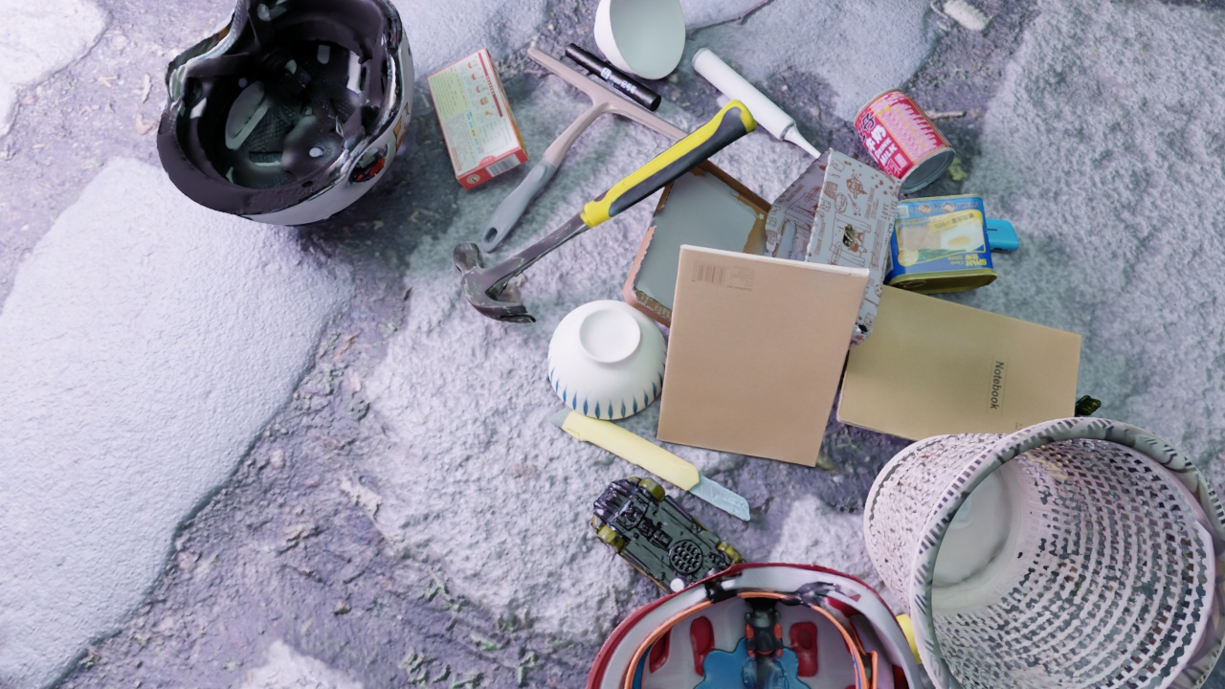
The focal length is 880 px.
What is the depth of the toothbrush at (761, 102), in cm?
96.1
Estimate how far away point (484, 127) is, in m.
0.939
